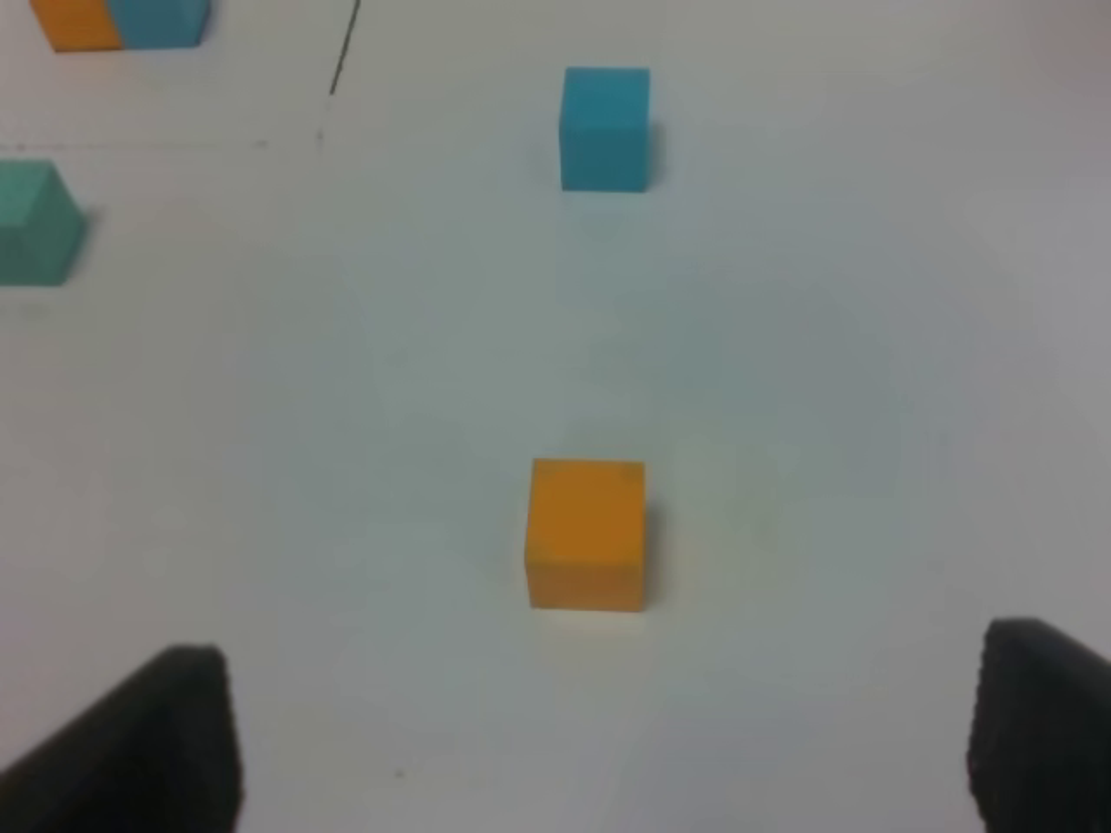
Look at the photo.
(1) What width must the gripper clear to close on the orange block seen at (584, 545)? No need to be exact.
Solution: Approx. 4 centimetres.
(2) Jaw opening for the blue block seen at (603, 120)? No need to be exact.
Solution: Approx. 4 centimetres.
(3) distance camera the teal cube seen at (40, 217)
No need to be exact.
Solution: Approx. 47 centimetres.
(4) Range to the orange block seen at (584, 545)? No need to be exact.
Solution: Approx. 35 centimetres.
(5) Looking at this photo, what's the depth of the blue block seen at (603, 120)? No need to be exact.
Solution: Approx. 48 centimetres.
